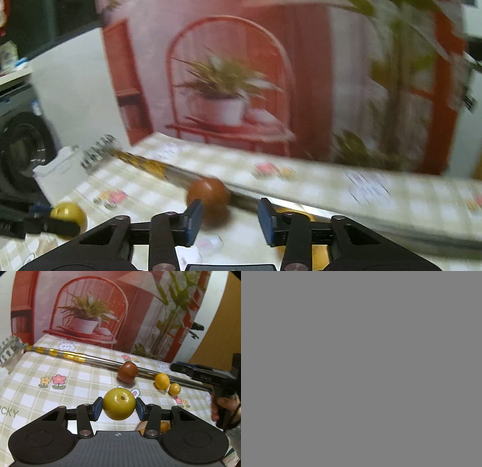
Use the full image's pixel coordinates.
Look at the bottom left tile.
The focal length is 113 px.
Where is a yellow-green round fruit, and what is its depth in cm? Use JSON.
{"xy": [119, 403], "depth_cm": 12.4}
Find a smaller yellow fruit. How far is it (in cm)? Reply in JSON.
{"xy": [174, 389], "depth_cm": 35.5}
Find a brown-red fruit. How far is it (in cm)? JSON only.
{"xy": [127, 371], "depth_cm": 31.9}
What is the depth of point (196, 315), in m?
0.589
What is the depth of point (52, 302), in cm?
42.4
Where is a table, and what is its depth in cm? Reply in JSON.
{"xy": [75, 379], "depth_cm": 29.7}
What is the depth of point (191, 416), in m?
0.070
